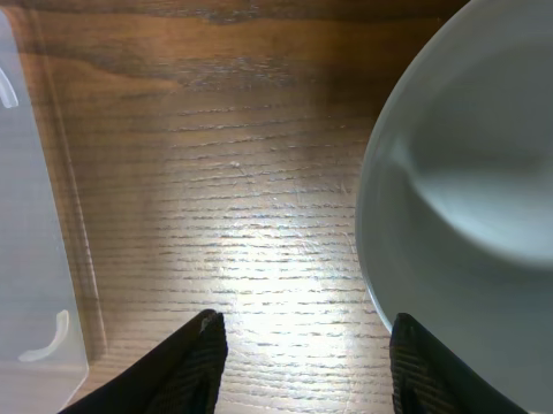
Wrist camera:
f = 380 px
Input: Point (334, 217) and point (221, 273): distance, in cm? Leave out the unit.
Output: 5.3
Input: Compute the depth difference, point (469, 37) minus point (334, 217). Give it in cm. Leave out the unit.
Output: -2.8
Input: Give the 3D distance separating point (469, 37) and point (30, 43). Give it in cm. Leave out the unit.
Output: 15.2
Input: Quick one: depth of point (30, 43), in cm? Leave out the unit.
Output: 14.0
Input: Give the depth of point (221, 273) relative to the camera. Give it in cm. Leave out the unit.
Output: 15.7
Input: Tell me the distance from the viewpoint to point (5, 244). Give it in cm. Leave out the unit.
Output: 17.0
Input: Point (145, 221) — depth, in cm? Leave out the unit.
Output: 15.5
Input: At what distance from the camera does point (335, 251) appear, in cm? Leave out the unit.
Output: 14.5
